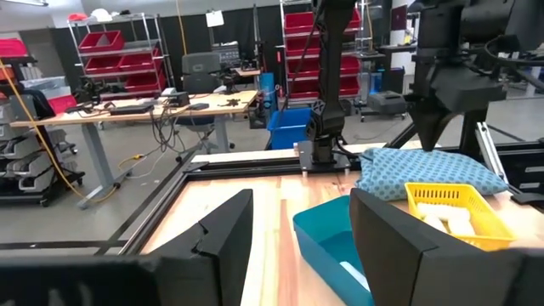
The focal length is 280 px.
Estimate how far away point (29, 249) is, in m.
1.855
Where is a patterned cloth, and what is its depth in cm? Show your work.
Pixel: (393, 167)
Endpoints: (361, 174), (495, 174)
Size in pixels = 495 - 361 = 134 px
Physical size: about 27.0 cm
Depth = focal length * physical size / size in pixels = 280 * 27.0 / 134 = 56.4 cm
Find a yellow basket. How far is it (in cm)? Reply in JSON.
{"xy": [454, 195], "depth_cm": 50.5}
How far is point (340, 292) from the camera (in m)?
0.356
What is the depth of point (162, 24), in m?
4.303
